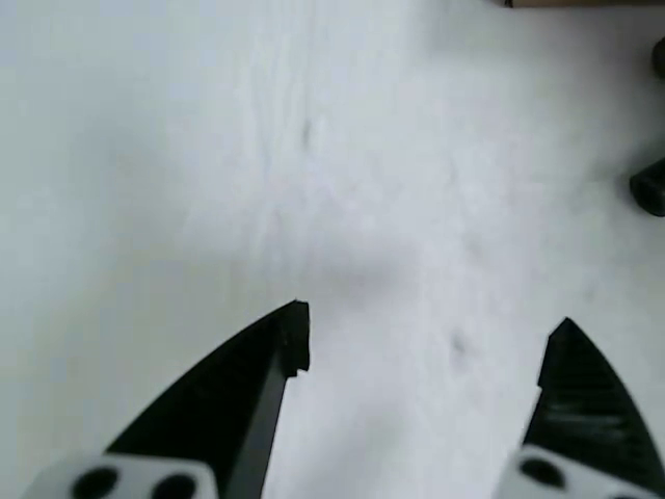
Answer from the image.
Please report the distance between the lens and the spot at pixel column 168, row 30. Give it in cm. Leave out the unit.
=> 22.9
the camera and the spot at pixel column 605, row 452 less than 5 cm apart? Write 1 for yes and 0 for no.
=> 0
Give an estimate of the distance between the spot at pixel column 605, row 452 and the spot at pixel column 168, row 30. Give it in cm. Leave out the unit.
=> 24.1
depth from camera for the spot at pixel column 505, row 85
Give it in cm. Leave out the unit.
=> 19.6
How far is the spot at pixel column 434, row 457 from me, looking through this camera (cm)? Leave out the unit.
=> 17.4
